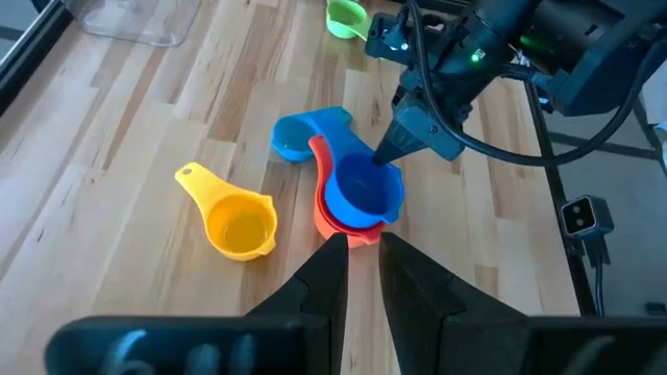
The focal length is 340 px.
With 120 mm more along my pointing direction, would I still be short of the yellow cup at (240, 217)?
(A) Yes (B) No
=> (A) Yes
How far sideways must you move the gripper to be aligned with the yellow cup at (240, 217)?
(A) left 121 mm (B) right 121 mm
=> (A) left 121 mm
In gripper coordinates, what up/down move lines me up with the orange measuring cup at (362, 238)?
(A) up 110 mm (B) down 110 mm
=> (B) down 110 mm
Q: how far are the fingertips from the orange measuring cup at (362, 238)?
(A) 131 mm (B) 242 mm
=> (B) 242 mm
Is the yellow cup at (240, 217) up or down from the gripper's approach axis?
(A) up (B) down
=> (B) down
